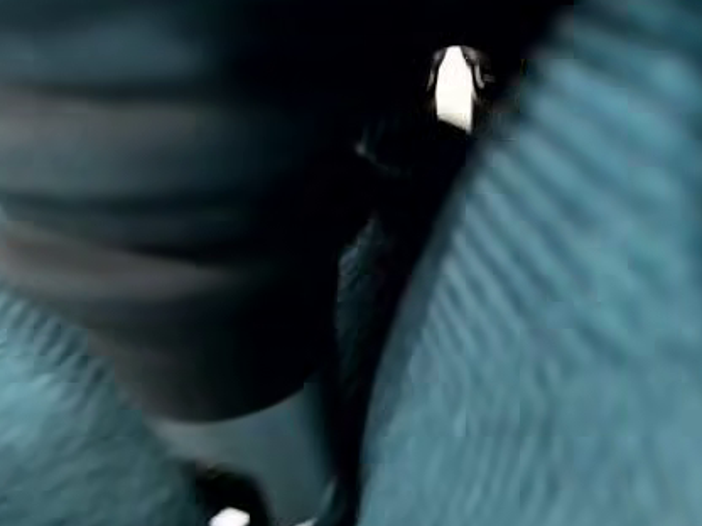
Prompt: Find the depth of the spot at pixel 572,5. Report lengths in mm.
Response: Around 90 mm

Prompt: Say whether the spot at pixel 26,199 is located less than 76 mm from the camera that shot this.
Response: Nope

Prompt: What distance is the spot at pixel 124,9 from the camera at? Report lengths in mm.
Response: Around 69 mm

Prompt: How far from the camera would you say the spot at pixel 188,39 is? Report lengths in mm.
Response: Around 73 mm

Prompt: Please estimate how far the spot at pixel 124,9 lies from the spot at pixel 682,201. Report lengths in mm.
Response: Around 73 mm

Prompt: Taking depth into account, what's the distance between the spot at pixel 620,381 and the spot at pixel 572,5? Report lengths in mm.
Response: Around 62 mm

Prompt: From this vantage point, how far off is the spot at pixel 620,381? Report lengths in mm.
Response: Around 69 mm

